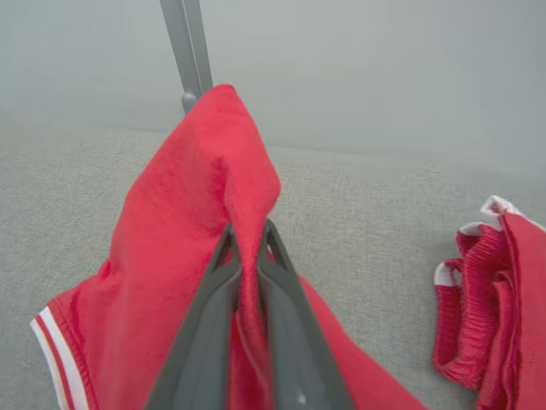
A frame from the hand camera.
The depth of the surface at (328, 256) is ten inches.
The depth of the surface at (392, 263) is ten inches.
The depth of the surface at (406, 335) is nine inches.
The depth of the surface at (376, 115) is twenty-four inches.
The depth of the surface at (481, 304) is eight inches.
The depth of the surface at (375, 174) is thirteen inches.
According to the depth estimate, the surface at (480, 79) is twenty-one inches from the camera.
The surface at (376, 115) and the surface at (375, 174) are fourteen inches apart.
